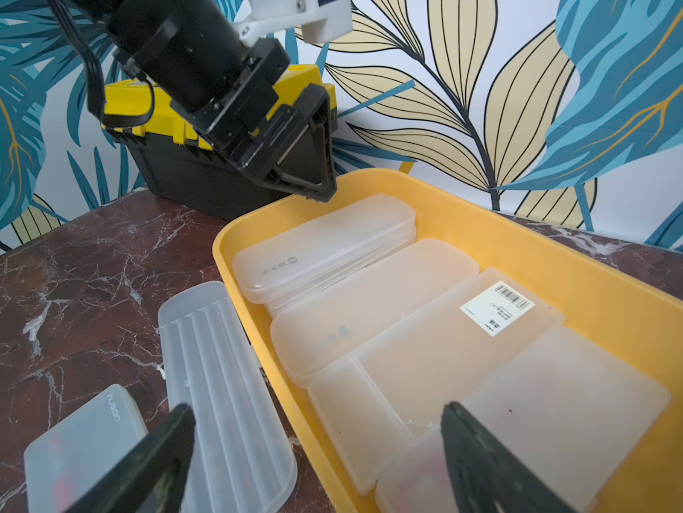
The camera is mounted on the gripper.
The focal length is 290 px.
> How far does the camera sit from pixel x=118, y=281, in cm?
35.2
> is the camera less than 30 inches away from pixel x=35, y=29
Yes.
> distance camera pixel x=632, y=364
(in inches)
9.0
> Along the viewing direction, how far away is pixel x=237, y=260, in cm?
30.3
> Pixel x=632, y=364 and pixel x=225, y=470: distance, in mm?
299
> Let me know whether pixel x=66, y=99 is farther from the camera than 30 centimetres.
Yes.
